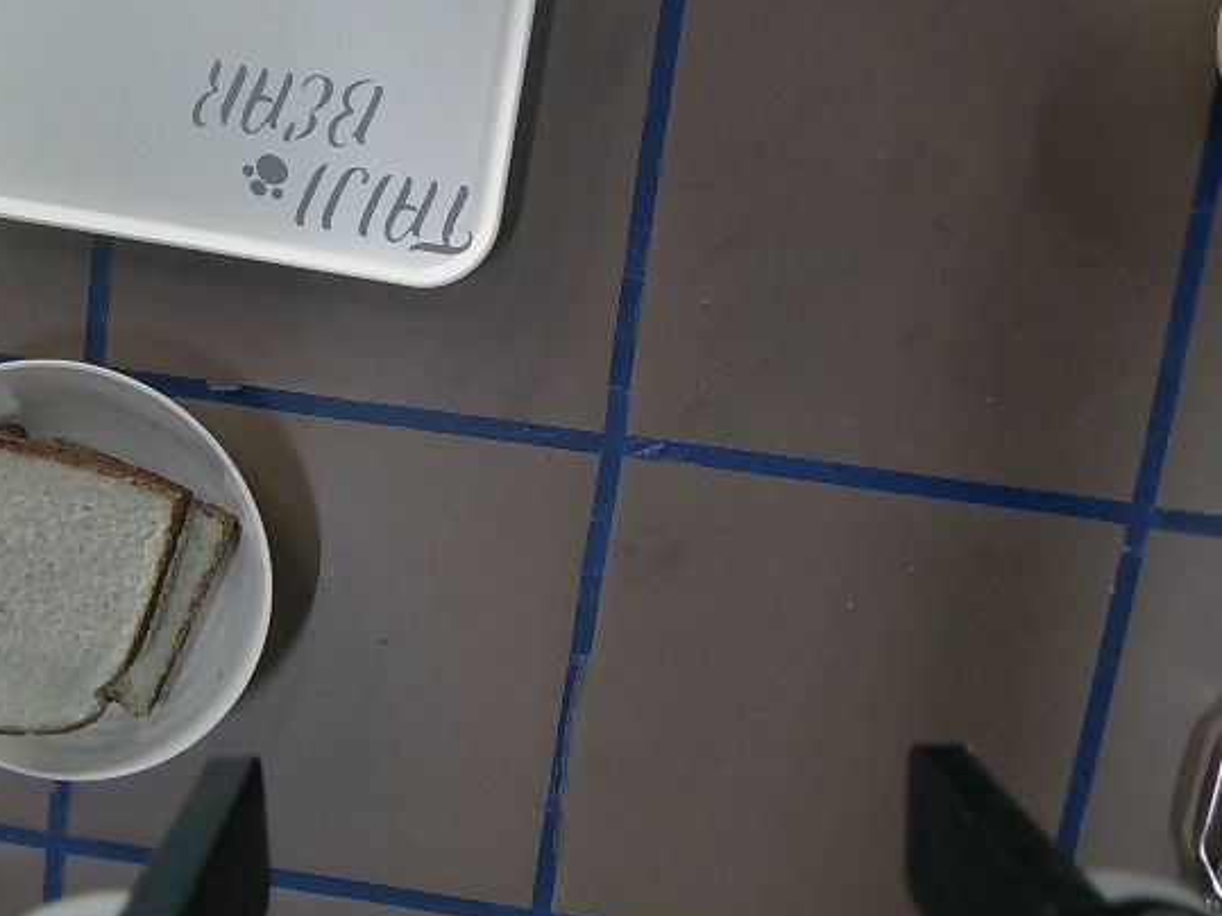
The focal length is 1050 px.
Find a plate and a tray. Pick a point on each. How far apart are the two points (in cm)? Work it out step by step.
Plate: at (71, 400), depth: about 48.5 cm
Tray: at (232, 53), depth: about 46.8 cm
Gap in the image plane: about 17.4 cm
Depth gap = 48.5 - 46.8 = 1.7 cm
Distance = sqrt(gap in the image plane^2 + depth gap^2) = sqrt(17.4^2 + 1.7^2) = 17.5 cm
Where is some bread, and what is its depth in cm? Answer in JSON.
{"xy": [46, 536], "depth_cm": 46.6}
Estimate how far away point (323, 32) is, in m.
0.465
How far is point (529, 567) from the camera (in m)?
0.489
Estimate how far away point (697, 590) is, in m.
0.485
